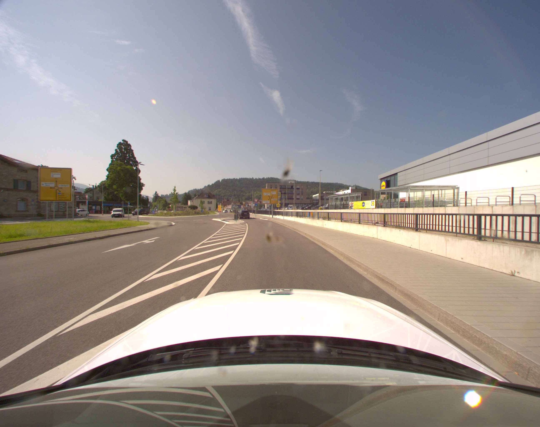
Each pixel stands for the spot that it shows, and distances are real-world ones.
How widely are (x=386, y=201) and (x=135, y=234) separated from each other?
92.5 feet

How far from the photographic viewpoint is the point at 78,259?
679 centimetres

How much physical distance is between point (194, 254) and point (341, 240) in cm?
665

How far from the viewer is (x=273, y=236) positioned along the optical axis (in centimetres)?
1304

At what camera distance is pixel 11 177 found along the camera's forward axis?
33.5 m

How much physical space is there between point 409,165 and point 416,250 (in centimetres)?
2834

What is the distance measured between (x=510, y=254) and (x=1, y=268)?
13291 millimetres

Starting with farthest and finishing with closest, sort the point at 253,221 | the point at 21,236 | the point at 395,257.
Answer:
the point at 253,221 > the point at 21,236 > the point at 395,257

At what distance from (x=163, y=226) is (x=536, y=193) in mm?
32566

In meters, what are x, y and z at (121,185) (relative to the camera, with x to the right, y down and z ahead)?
(-49.29, -8.48, 65.47)

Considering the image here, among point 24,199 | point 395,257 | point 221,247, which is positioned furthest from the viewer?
point 24,199

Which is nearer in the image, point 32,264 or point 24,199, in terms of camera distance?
point 32,264

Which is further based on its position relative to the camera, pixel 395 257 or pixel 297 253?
pixel 297 253

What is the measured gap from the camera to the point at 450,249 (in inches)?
241

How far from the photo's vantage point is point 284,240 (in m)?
11.0

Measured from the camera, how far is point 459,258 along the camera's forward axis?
5780 mm

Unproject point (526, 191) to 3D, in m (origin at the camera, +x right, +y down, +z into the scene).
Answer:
(19.42, -1.62, 15.54)

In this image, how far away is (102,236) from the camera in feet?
42.8

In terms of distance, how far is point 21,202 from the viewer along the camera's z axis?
34882mm

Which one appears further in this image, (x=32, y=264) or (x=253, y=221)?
(x=253, y=221)

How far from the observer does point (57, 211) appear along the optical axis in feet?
131

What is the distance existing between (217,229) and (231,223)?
26.6 feet

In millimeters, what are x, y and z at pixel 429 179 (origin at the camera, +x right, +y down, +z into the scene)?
(20091, -4203, 26003)
